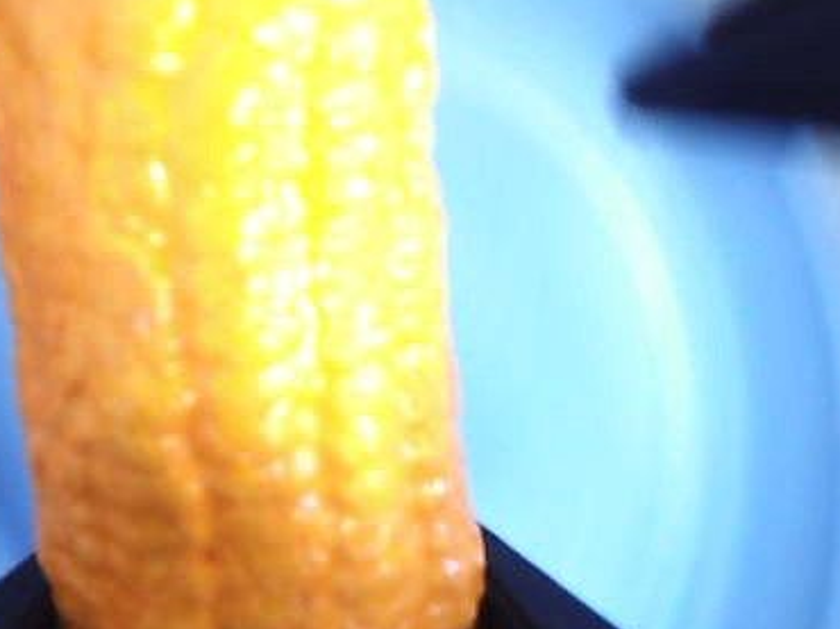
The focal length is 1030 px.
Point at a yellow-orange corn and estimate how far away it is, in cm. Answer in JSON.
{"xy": [205, 17], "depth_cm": 8.3}
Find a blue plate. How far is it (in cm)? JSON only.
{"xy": [664, 341], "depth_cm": 27.0}
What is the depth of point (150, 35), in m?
0.083
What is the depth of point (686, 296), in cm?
27.6
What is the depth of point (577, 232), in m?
0.257
